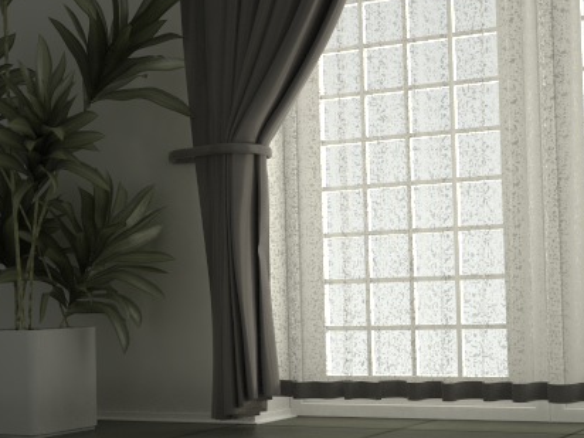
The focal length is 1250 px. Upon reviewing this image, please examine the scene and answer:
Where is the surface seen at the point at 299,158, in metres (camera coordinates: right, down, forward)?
(0.03, -0.21, 4.23)

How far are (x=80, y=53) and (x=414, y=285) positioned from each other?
1348mm

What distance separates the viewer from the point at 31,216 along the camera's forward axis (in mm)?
4489

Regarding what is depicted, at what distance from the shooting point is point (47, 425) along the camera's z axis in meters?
4.17

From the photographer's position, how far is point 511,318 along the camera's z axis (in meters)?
3.89

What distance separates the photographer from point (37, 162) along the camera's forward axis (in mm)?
4110

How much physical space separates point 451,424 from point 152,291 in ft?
3.69

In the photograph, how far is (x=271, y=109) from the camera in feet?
13.5

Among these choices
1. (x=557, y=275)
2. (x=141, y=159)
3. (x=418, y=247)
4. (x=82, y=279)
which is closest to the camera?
(x=557, y=275)

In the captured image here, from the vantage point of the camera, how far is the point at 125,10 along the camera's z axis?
170 inches

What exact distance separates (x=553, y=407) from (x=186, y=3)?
185 centimetres

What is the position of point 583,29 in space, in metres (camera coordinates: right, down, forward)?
(0.90, -0.59, 3.82)

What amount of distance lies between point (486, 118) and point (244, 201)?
83 cm

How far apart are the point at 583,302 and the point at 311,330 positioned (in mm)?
940

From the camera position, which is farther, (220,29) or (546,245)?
(220,29)

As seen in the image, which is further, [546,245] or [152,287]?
[152,287]

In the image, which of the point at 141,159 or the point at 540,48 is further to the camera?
the point at 141,159

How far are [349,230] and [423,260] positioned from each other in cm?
28

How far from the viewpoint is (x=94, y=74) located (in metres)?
4.28

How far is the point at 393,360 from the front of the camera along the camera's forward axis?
13.4 ft

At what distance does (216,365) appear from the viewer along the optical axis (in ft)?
13.8

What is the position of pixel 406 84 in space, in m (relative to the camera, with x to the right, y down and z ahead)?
(0.37, -0.43, 4.03)

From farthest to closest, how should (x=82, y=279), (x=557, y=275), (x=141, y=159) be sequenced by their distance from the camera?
1. (x=141, y=159)
2. (x=82, y=279)
3. (x=557, y=275)
